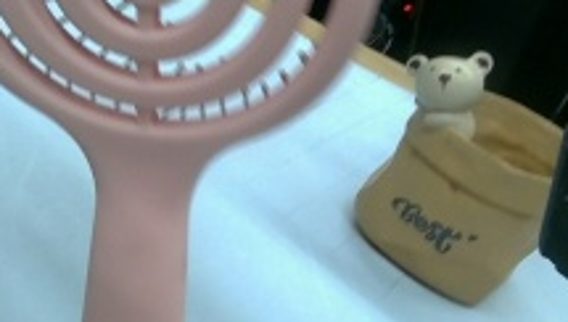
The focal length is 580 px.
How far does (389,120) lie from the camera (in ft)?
1.408

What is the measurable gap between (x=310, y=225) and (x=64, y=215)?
12.2 centimetres

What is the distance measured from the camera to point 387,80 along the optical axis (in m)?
0.489

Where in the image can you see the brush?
(143, 59)

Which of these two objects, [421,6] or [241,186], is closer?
[241,186]

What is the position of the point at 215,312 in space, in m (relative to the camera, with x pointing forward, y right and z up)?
(0.236, -0.029, -0.061)

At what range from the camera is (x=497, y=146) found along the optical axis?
0.994 ft

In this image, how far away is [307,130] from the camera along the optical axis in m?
0.380

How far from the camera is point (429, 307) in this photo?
0.277m

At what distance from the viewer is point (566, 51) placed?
162.8 cm

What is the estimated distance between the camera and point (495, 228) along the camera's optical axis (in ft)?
0.846

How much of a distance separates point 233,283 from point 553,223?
0.174 meters

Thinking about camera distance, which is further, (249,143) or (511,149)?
(249,143)

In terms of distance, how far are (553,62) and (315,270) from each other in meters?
1.594

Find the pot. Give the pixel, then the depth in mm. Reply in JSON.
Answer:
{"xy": [458, 217], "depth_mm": 261}

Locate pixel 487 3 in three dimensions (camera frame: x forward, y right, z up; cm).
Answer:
(178.8, 60.5, 47.7)

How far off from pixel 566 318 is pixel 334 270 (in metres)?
0.117

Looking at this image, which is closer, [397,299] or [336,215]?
[397,299]

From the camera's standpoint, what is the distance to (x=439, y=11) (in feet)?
6.356
